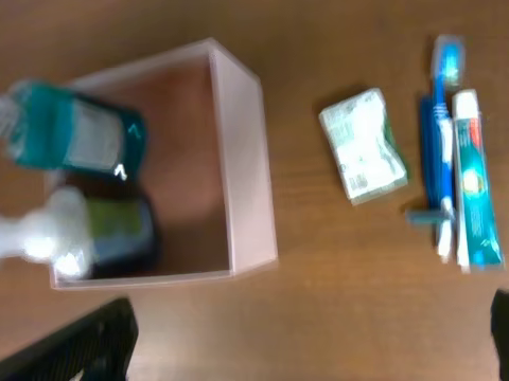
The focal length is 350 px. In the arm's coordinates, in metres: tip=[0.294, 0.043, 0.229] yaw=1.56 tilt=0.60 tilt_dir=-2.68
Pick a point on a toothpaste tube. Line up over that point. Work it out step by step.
Toothpaste tube: pixel (478, 250)
Where the gripper would land: (377, 252)
Offset right in the image ≈ 0.085 m
Offset up in the image ≈ 0.005 m
Image right, in the arm's axes = (cos(yaw), sin(yaw)) = (cos(1.56), sin(1.56)) = (0.011, 1.000)
Image up, in the arm's axes = (-sin(yaw), cos(yaw)) = (-1.000, 0.011)
Move = offset right × image right + offset up × image up = 0.085 × (0.011, 1.000) + 0.005 × (-1.000, 0.011) = (-0.004, 0.085) m
New position = tip + move = (0.294, 0.043) + (-0.004, 0.085) = (0.290, 0.128) m
Length of the move = √((-0.004)² + 0.085²) = 0.085 m
Already lined up (within 0.02 m)? 0.085 ≥ 0.02, so no
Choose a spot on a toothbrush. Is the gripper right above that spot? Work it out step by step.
Toothbrush: pixel (448, 54)
Where the gripper would land: (377, 252)
Offset right in the image ≈ 0.066 m
Offset up in the image ≈ 0.176 m
Image right, in the arm's axes = (cos(yaw), sin(yaw)) = (cos(1.56), sin(1.56)) = (0.011, 1.000)
Image up, in the arm's axes = (-sin(yaw), cos(yaw)) = (-1.000, 0.011)
Move = offset right × image right + offset up × image up = 0.066 × (0.011, 1.000) + 0.176 × (-1.000, 0.011) = (-0.175, 0.068) m
New position = tip + move = (0.294, 0.043) + (-0.175, 0.068) = (0.119, 0.111) m
Length of the move = √((-0.175)² + 0.068²) = 0.188 m
Lined up (within 0.02 m)? 0.188 ≥ 0.02, so no
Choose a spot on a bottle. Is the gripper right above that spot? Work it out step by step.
Bottle: pixel (66, 131)
Where the gripper would land: (377, 252)
Offset right in the image ≈ -0.266 m
Offset up in the image ≈ 0.107 m
Image right, in the arm's axes = (cos(yaw), sin(yaw)) = (cos(1.56), sin(1.56)) = (0.011, 1.000)
Image up, in the arm's axes = (-sin(yaw), cos(yaw)) = (-1.000, 0.011)
Move = offset right × image right + offset up × image up = -0.266 × (0.011, 1.000) + 0.107 × (-1.000, 0.011) = (-0.110, -0.265) m
New position = tip + move = (0.294, 0.043) + (-0.110, -0.265) = (0.184, -0.222) m
Length of the move = √((-0.110)² + (-0.265)²) = 0.287 m
Lined up (within 0.02 m)? 0.287 ≥ 0.02, so no
